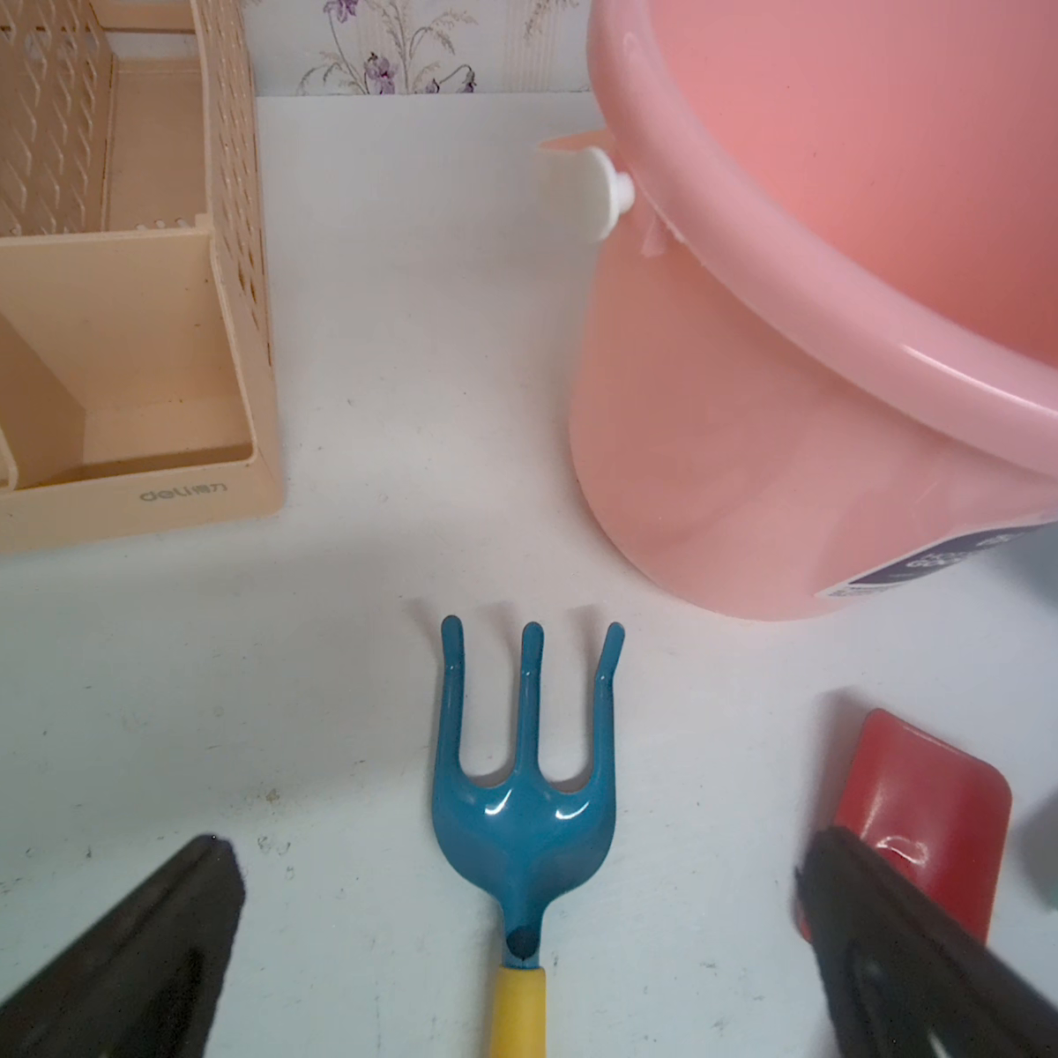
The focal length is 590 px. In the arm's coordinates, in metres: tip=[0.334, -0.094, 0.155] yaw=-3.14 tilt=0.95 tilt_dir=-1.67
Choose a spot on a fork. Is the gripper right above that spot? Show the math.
Fork: at (525, 805)
Spot straight below the gripper: (476, 852)
Error right in the image ≈ 0.018 m
Error up in the image ≈ 0.015 m
Image right, in the arm's axes = (cos(yaw), sin(yaw)) = (cos(-3.14), sin(-3.14)) = (-1.000, -0.002)
Image up, in the arm's axes = (-sin(yaw), cos(yaw)) = (0.002, -1.000)
Move = error right × image right + error up × image up = 0.018 × (-1.000, -0.002) + 0.015 × (0.002, -1.000) = (-0.018, -0.015) m
Target = tip + move = (0.334, -0.094) + (-0.018, -0.015) = (0.316, -0.109) m
Length of the move = √((-0.018)² + (-0.015)²) = 0.023 m
Lined up (within 0.02 m)? 0.023 ≥ 0.02, so no
